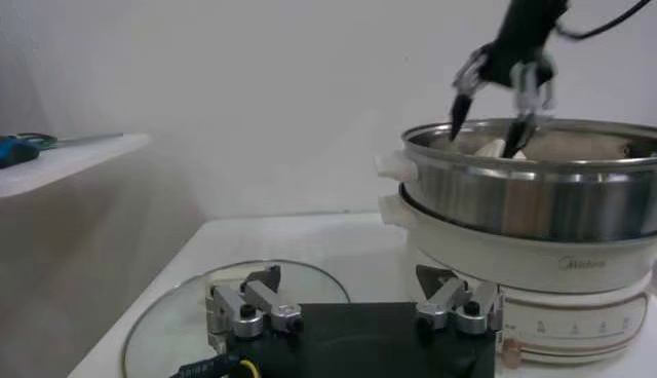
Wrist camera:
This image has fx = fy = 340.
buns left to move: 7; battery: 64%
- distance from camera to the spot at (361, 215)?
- 75.4 cm
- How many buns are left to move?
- 7 buns
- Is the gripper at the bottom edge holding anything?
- No, its jaws are apart with nothing held between them.
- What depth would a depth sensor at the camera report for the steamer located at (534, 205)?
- 28.9 cm
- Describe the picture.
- A white Midea electric cooker with a metal steamer on top stands on a white table beside a round glass lid, while a black robotic gripper reaches into the steamer from above and another gripper shows at the bottom edge.
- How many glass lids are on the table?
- There is one glass lid on the table.
